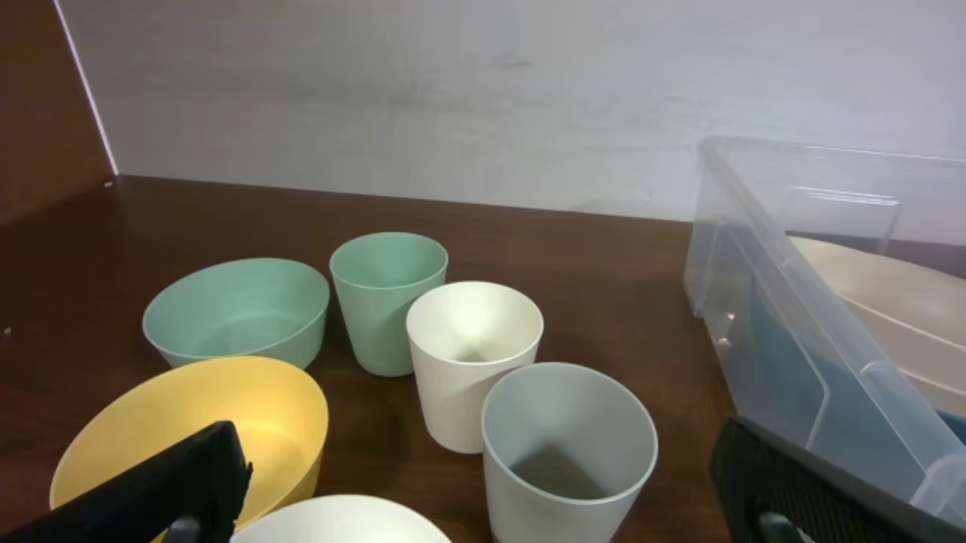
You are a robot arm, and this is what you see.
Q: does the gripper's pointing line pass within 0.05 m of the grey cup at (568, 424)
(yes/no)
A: No.
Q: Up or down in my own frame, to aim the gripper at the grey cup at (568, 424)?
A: Down.
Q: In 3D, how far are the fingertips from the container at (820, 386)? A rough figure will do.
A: 0.19 m.
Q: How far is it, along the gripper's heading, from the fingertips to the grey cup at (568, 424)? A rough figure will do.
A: 0.13 m.
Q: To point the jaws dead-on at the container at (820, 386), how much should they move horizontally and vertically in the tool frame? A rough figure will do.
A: Right by 0.15 m, down by 0.07 m.
